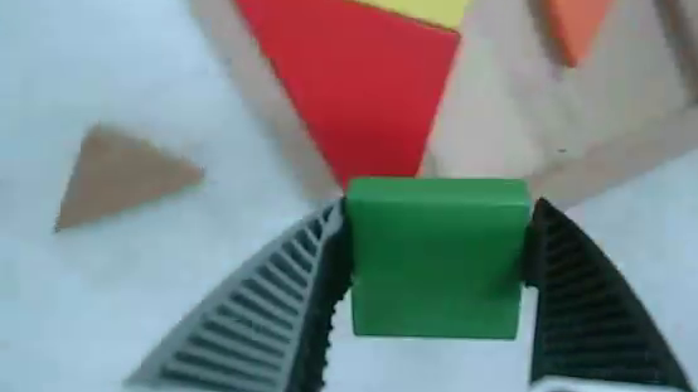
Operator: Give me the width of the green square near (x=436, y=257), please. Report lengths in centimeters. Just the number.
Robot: 3.6
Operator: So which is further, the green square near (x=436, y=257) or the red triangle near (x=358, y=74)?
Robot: red triangle
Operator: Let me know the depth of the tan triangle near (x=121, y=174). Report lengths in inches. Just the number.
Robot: 6.6
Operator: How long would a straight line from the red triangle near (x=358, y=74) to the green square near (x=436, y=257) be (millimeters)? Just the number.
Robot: 58
